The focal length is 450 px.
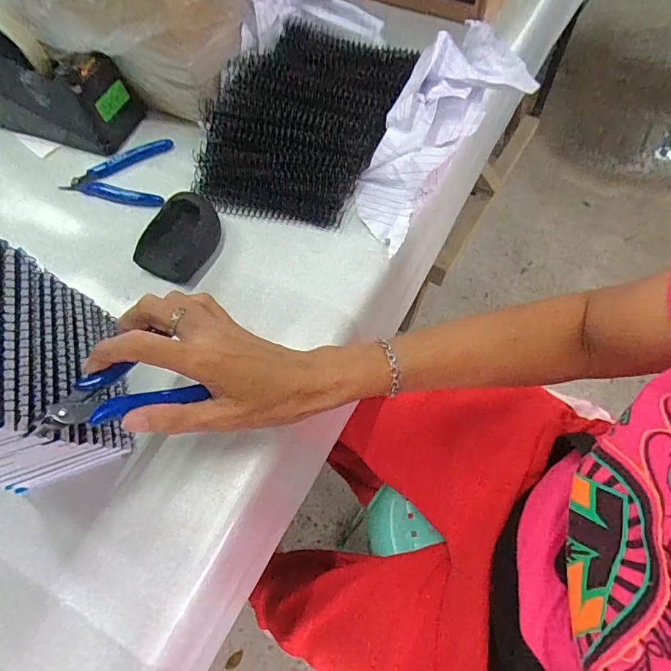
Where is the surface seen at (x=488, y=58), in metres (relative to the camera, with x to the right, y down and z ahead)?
(0.158, -0.285, 0.469)

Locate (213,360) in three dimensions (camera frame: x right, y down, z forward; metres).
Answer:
(-0.077, 0.016, 0.288)

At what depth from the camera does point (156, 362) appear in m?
0.277

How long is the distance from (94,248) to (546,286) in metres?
1.160

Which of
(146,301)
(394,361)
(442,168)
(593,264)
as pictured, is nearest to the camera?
(146,301)

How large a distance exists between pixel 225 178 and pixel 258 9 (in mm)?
190

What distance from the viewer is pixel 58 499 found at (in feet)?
1.136

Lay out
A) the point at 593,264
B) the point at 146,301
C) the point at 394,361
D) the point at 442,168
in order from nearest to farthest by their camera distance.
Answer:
1. the point at 146,301
2. the point at 394,361
3. the point at 442,168
4. the point at 593,264

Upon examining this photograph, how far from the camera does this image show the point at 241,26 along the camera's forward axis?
471 millimetres

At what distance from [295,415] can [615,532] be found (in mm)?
209

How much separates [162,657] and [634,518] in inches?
12.32

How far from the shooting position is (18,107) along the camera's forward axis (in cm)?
48.2

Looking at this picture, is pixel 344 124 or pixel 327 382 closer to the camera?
pixel 327 382

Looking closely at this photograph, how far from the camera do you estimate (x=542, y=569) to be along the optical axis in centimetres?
36.5

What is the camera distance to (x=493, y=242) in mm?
1336

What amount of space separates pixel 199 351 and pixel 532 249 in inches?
48.43

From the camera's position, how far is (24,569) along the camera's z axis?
1.073 ft

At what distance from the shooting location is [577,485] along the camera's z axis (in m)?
0.297

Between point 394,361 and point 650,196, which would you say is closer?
point 394,361

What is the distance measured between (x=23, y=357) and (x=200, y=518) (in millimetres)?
161

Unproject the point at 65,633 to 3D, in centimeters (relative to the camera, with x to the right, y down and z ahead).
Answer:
(-18.1, 20.0, 30.6)

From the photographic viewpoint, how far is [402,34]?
0.589 meters

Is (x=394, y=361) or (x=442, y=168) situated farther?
(x=442, y=168)
